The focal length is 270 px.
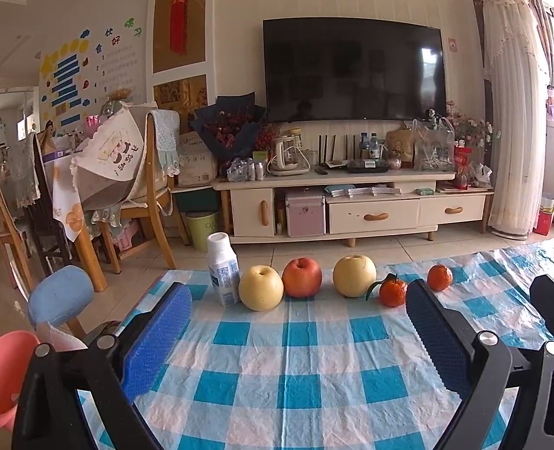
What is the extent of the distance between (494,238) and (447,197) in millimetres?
517

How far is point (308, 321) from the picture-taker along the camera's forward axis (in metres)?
0.434

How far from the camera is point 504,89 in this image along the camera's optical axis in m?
1.064

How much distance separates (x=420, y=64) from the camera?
1.342 metres

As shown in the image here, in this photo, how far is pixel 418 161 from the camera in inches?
57.73

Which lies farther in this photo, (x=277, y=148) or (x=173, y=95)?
(x=173, y=95)

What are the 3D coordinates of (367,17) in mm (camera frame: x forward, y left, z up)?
(1306, -575, 1379)

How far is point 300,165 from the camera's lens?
1547 millimetres

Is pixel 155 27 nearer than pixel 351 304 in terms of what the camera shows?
No

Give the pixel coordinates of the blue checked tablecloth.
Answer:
[299,390]

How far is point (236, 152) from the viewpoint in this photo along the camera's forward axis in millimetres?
1516

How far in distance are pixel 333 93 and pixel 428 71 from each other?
70.1 cm

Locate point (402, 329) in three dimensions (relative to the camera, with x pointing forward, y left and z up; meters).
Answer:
(0.376, -0.199, -0.174)

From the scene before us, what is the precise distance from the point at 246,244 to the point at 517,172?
1.858m

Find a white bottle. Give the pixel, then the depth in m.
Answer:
(222,269), 0.457 m

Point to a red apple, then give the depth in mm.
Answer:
(302,278), 474 mm

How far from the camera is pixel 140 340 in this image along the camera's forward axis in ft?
0.242

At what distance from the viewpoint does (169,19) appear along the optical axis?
137.2 cm

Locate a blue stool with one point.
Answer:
(60,295)

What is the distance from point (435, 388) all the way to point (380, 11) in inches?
79.04

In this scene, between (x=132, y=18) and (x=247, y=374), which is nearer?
(x=247, y=374)
